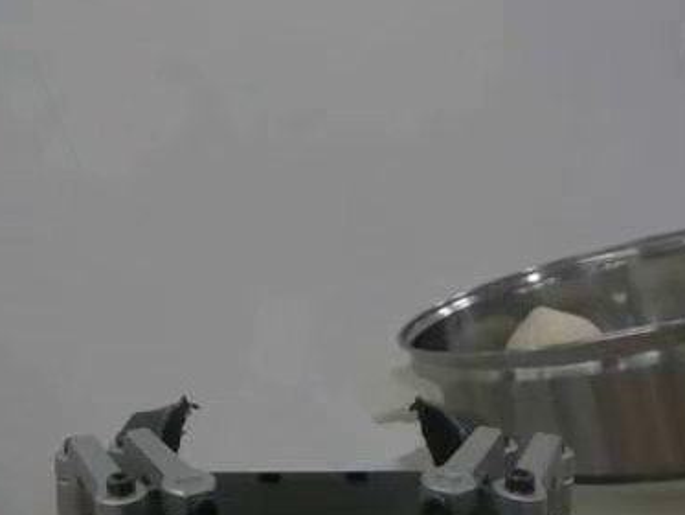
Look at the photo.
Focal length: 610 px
What depth does the camera see the point at 421,339 at in centimetres? Format: JSON

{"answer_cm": 46.7}

distance camera the point at 493,148
Report lengths in centimetres. Format: JSON

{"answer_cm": 74.6}

How far is the point at 188,129 from where the picture was taken in centimetres? Format: JSON

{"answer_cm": 68.3}

How far off is the point at 228,205 from whoever took this picture in centimetres? Format: JSON

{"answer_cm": 69.5}

